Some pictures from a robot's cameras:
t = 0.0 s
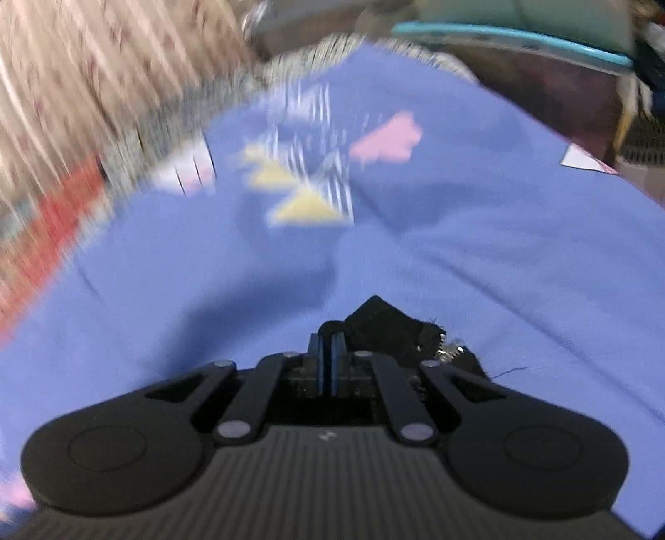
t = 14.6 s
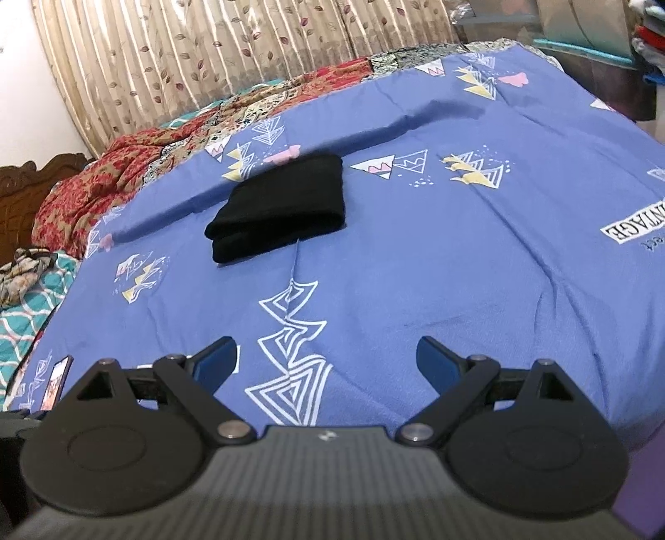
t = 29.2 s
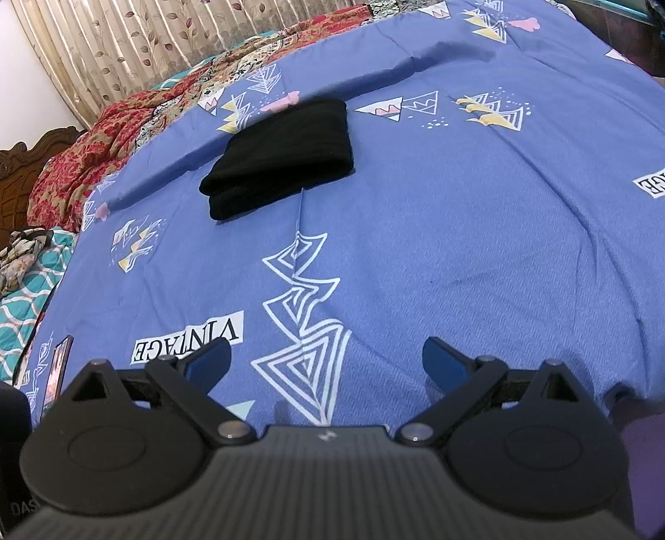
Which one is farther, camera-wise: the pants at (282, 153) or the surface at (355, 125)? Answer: the surface at (355, 125)
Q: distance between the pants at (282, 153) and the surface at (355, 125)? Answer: 14.4 centimeters
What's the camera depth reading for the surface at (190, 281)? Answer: 34.8 centimeters
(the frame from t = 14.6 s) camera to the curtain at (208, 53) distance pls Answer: 108.9 centimeters
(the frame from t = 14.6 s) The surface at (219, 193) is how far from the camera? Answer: 65.9 centimeters
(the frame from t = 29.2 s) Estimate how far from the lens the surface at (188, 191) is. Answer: 55.5 centimeters
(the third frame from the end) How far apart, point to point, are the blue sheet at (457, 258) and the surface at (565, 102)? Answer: 30.8 centimeters
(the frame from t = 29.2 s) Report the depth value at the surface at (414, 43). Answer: 49.1 centimeters
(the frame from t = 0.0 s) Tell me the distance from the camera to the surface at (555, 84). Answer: 27.2 centimeters
